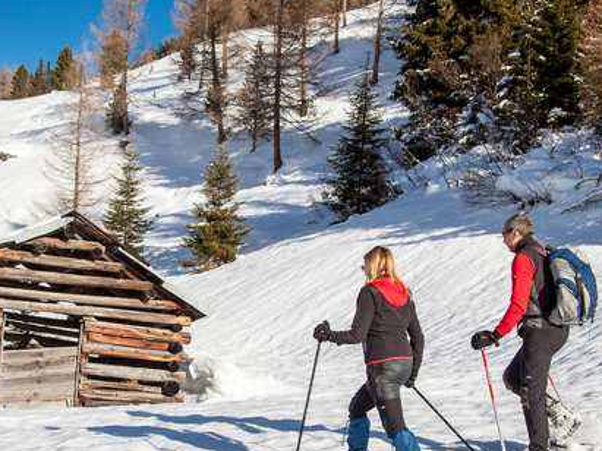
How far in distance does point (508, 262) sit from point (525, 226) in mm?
12175

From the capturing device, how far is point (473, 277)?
59.5 ft

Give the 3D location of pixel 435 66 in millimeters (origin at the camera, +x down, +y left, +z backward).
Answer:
(-6868, -5874, -27966)

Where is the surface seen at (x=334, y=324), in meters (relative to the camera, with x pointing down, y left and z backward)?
(2.94, -1.00, -18.57)

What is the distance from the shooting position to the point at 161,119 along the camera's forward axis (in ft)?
167

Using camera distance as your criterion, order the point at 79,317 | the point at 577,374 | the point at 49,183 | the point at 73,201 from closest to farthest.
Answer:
the point at 577,374
the point at 79,317
the point at 73,201
the point at 49,183

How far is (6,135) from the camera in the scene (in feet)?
174

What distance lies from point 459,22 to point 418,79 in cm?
297

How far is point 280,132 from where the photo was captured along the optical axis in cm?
4234

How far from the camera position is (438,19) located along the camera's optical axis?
95.5ft

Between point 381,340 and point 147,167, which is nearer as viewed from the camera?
point 381,340

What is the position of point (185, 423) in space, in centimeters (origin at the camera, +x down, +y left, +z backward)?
(295, 171, -923)

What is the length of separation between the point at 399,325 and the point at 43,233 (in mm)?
9827

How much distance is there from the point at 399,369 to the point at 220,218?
24.4m

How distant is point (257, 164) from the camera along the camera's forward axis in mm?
41023

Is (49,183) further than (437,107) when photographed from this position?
Yes

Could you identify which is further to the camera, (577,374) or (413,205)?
(413,205)

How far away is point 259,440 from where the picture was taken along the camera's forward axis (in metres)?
7.83

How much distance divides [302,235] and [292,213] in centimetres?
376

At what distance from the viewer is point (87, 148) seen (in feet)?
142

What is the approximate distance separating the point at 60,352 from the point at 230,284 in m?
11.4

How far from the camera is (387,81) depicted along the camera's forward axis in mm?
47039

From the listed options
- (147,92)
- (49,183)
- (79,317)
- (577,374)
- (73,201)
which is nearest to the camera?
(577,374)
